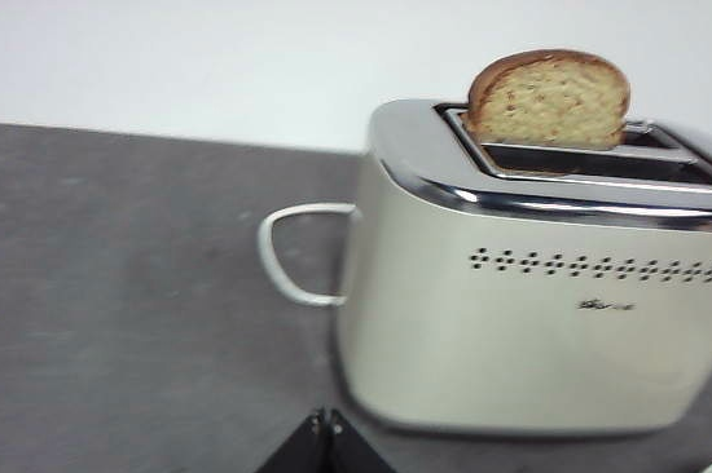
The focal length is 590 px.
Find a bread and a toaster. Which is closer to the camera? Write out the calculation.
Bread: at (556, 97), depth ≈ 36.2 cm
Toaster: at (536, 290), depth ≈ 31.8 cm
Depths: 31.8 < 36.2
Closer: toaster
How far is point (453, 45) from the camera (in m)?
0.750
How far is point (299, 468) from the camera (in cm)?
10.1
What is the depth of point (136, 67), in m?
0.731
